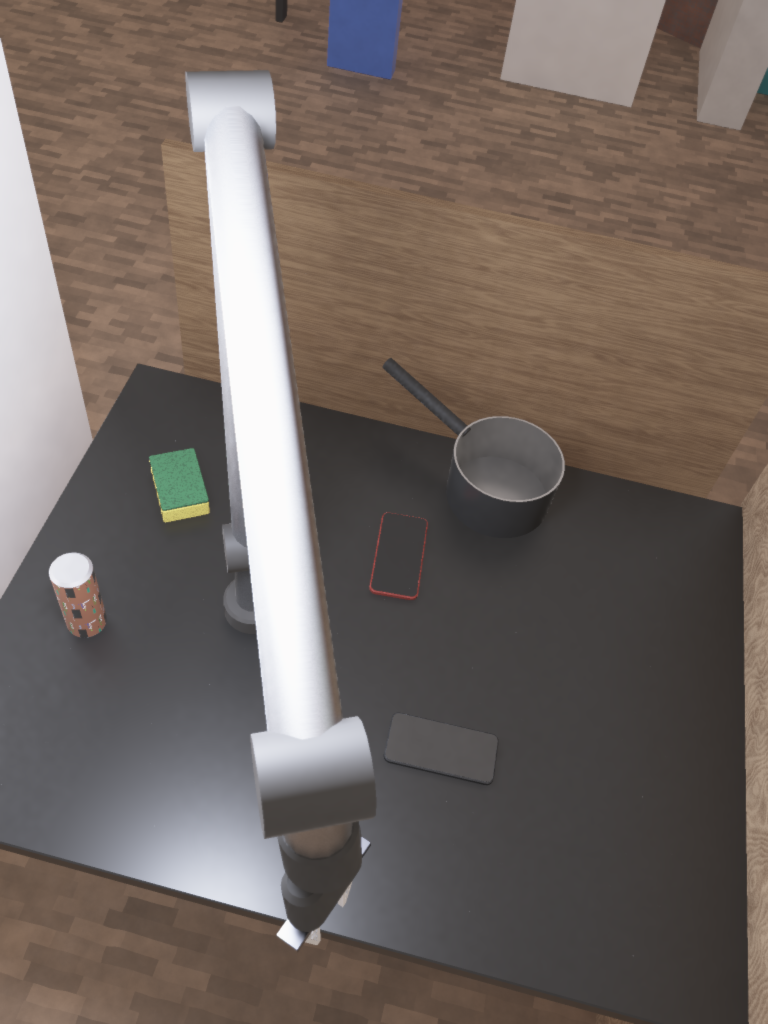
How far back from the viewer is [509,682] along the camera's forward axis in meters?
1.28

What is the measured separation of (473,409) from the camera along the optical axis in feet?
5.83

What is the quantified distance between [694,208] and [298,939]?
3.06 meters

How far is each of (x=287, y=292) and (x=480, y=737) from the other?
0.87 meters

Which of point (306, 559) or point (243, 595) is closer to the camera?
point (306, 559)

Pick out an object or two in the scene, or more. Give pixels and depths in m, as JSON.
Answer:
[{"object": "can", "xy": [78, 594], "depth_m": 1.172}]

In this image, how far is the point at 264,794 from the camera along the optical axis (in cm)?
54.1

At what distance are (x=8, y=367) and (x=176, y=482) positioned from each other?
12.33 inches

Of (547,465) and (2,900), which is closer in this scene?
(547,465)

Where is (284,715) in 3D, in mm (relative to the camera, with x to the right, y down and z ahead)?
(-61, 125, 571)

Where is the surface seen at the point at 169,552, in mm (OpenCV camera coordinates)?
(-313, 59, 1356)

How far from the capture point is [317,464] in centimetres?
148.4

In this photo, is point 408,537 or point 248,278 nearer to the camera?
point 248,278

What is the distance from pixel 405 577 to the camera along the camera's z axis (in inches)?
53.51

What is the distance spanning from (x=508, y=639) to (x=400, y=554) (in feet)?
0.67

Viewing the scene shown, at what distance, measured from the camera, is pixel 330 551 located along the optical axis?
1384mm

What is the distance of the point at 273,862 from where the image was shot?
1.10 m

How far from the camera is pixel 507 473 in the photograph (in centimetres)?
150.5
